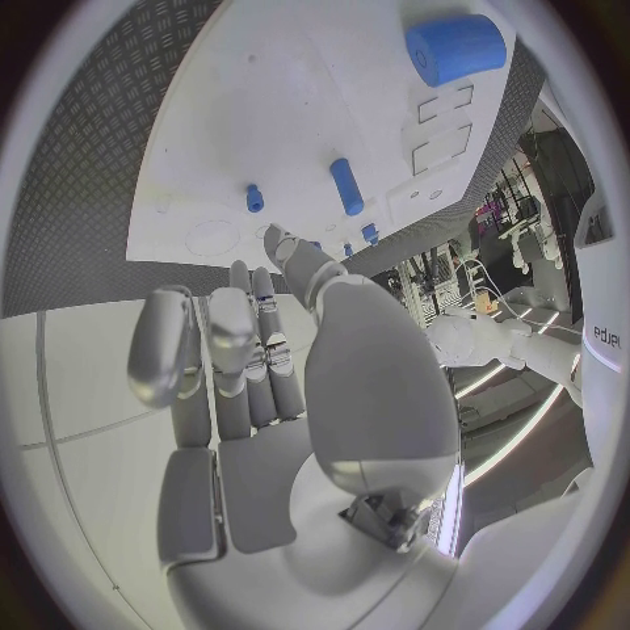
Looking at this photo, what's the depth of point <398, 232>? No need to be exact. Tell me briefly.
About 14 inches.
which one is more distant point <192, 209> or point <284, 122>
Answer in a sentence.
Point <192, 209> is the more distant one.
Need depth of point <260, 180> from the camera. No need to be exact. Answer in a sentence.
The camera is 5 inches from point <260, 180>.
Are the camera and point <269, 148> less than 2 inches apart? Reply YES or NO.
NO
